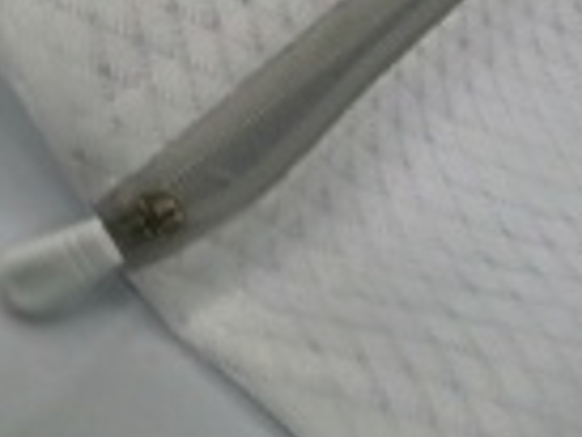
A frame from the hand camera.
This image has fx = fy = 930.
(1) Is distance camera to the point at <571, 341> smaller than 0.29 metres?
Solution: yes
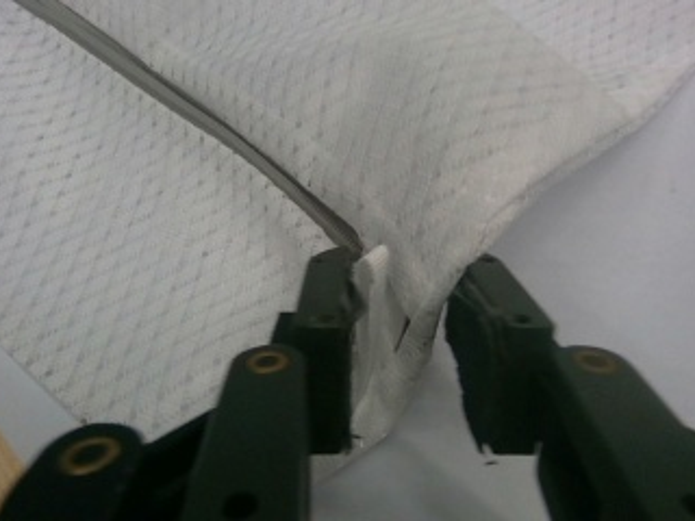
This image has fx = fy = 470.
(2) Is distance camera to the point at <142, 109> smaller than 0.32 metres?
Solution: yes
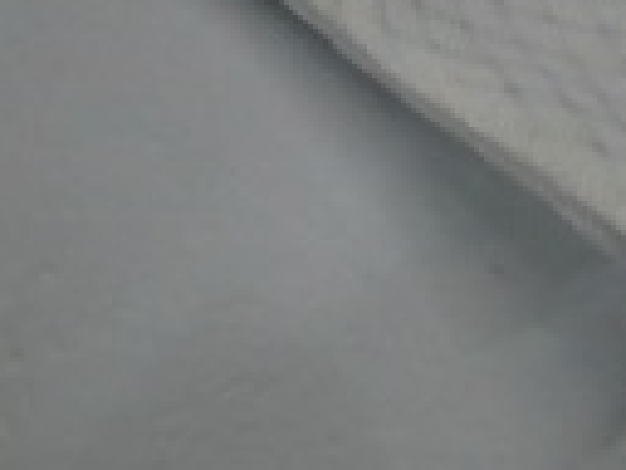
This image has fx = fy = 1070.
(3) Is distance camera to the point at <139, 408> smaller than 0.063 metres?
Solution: no
